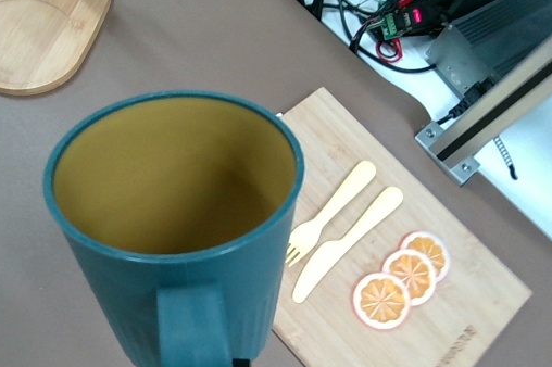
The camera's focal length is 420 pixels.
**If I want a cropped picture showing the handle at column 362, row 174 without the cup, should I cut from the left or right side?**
Left.

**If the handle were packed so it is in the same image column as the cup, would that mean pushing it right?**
No.

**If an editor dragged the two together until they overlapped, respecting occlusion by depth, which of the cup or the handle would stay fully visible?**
The cup.

